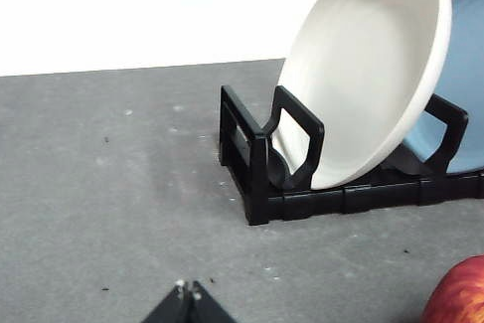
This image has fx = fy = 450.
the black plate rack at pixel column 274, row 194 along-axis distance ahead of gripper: 24 cm
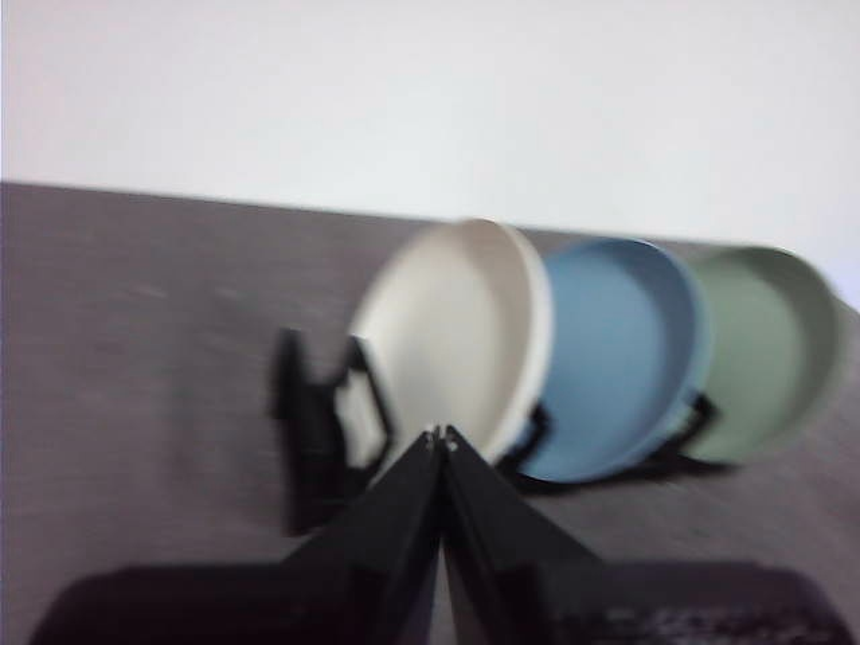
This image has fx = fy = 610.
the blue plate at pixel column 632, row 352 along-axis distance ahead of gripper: 31 cm
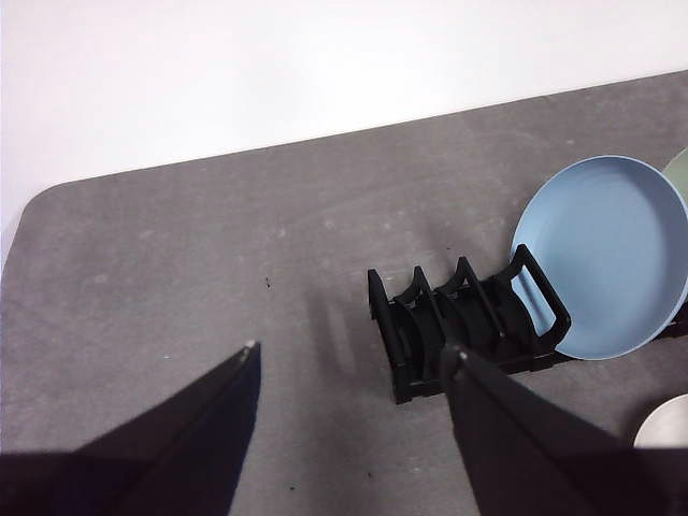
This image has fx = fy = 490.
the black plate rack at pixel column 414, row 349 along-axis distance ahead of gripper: 34 cm
